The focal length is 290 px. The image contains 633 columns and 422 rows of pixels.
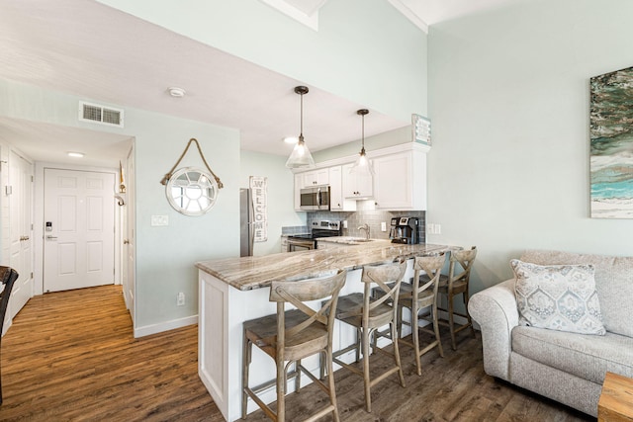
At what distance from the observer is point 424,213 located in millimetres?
3684

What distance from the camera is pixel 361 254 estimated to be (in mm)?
2734

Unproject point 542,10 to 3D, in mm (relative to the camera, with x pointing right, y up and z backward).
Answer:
(2172, 1929, -2748)

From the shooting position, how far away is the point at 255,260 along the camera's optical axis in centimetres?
234

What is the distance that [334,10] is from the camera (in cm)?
254

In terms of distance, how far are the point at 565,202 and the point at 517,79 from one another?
1.30 meters

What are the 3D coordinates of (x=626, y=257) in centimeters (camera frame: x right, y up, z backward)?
(245, -37, -226)

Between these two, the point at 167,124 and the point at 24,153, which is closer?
the point at 167,124

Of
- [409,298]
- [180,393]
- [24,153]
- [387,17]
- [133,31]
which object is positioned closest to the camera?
[133,31]

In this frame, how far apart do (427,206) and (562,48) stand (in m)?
1.94

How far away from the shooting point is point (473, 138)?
3211 mm

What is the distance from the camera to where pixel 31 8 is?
1.53m

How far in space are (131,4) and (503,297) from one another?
3.12 m

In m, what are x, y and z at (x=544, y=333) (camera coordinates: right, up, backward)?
(1.59, -0.86, -1.99)

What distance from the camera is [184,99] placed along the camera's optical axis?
269 centimetres

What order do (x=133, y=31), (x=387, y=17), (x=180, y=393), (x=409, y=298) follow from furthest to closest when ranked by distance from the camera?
1. (x=387, y=17)
2. (x=409, y=298)
3. (x=180, y=393)
4. (x=133, y=31)

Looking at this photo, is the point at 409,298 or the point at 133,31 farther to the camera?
the point at 409,298

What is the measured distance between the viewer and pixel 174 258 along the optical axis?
3219mm

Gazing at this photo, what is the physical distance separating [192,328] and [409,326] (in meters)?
2.40

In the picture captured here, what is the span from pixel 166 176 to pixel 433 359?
127 inches

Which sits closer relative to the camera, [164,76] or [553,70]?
[164,76]

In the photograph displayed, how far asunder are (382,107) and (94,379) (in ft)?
11.6

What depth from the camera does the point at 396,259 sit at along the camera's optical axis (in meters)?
2.48
